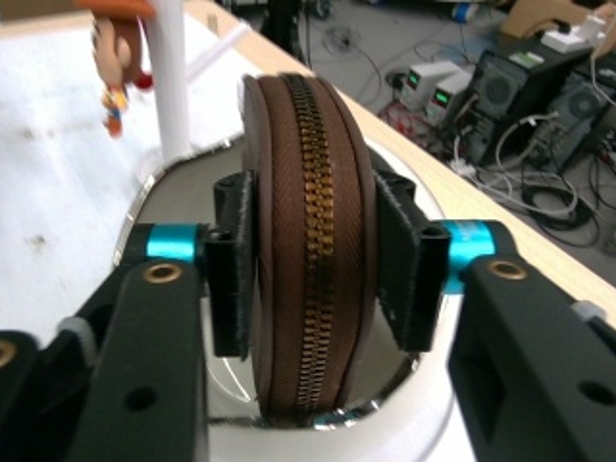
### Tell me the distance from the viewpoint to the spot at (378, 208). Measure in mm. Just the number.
103

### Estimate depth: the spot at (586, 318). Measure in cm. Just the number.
7.2

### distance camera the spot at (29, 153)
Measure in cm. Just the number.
30.0

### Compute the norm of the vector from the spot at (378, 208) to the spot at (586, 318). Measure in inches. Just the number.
1.8

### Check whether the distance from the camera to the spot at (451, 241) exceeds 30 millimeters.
Yes.

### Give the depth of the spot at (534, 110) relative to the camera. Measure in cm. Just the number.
142.4

